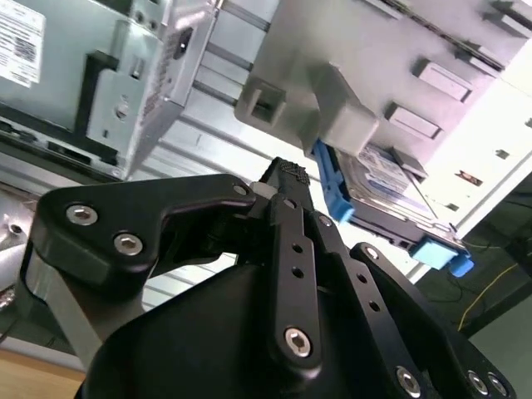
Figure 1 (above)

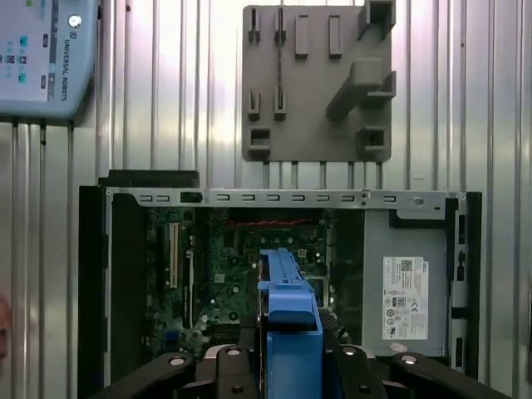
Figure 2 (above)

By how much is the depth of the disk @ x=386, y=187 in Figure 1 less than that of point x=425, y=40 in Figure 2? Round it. 20 cm.
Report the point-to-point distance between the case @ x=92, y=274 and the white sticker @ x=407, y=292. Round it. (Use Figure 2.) 29 cm.
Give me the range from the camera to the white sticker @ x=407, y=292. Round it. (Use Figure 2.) 31 cm.
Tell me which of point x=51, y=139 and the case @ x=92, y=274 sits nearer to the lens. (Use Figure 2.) The case @ x=92, y=274.
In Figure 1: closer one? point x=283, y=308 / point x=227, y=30 Point x=283, y=308.
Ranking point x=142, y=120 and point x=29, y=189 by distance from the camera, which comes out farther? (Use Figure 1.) Point x=29, y=189.
